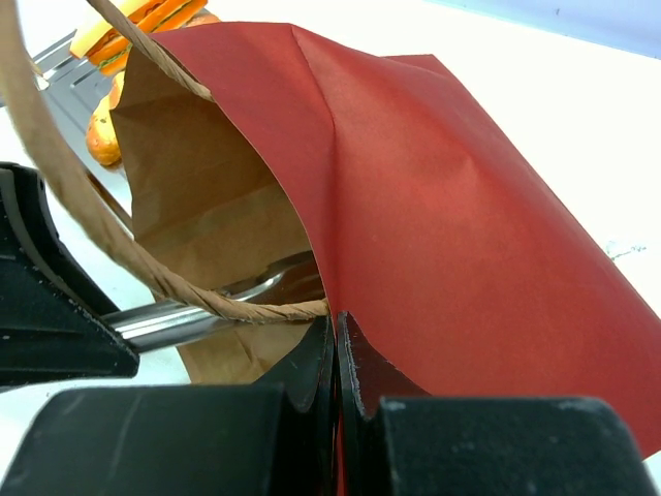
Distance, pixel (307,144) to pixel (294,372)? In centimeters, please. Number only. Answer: 11.3
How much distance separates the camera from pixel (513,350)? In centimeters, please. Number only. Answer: 16.9
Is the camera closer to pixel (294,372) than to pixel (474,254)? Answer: yes
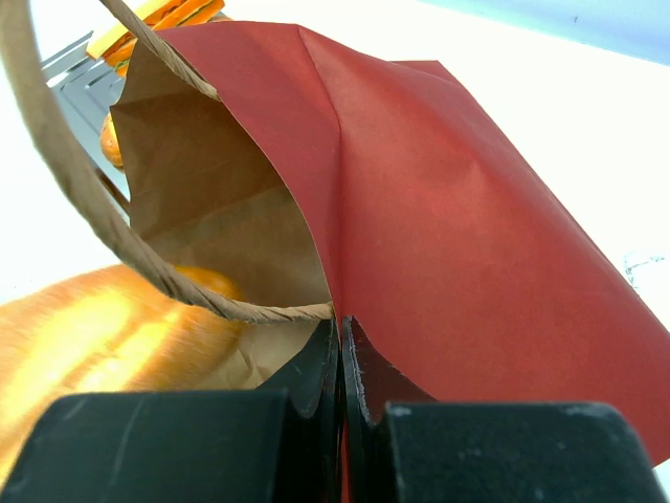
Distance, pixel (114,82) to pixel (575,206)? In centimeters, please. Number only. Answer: 53.4
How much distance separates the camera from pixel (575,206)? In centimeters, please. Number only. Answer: 40.0
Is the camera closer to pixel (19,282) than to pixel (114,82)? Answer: yes
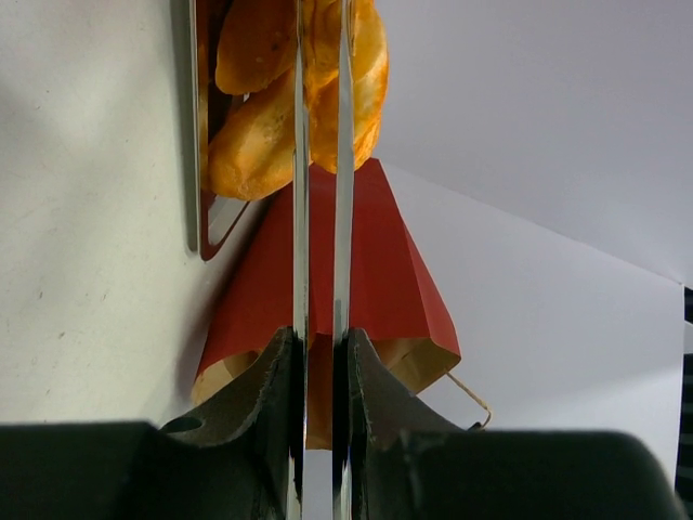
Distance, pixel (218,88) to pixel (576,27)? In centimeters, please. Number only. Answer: 49.2
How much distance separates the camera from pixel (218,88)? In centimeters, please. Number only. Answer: 24.1
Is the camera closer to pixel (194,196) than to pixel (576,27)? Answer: yes
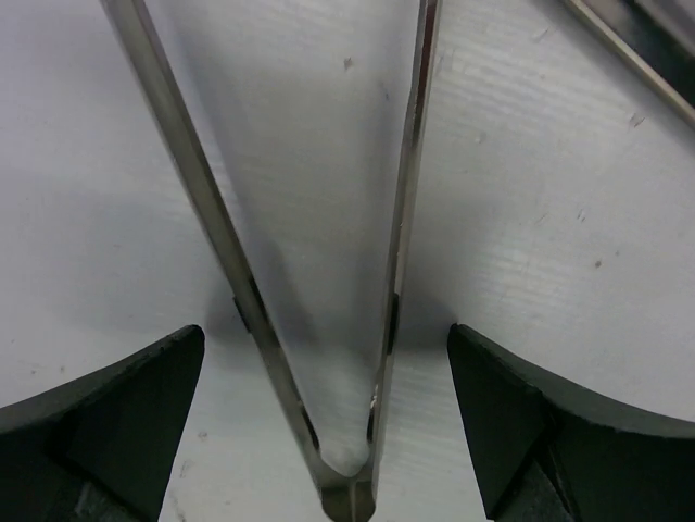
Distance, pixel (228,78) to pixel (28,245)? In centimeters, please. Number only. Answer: 9.4
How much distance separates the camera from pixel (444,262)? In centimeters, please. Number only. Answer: 13.9
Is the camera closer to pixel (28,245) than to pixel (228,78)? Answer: no
